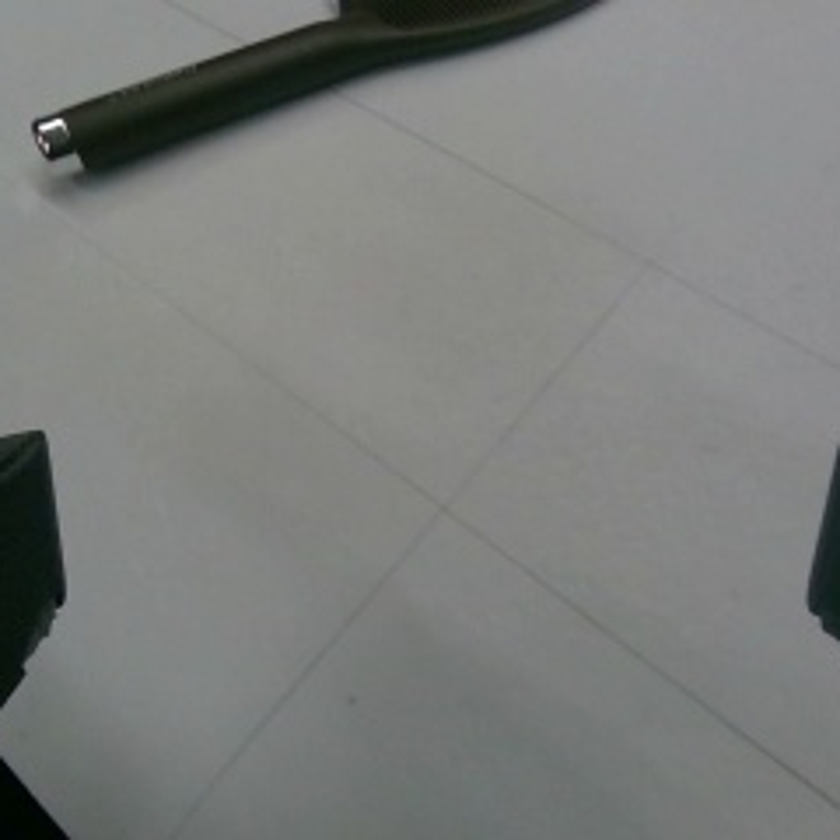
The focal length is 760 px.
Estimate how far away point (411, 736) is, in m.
0.166
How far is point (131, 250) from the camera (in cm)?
23.1
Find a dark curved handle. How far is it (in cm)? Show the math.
Position in the image: (208, 96)
Edge pixels: (45, 152), (369, 39)
Size in pixels = √((369 − 45)² + (152 − 39)²) = 343 px
Actual size ≈ 10.8 cm
Depth = focal length × actual size / size in pixels = 760 × 10.8 / 343 = 23.9 cm
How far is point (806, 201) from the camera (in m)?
0.217
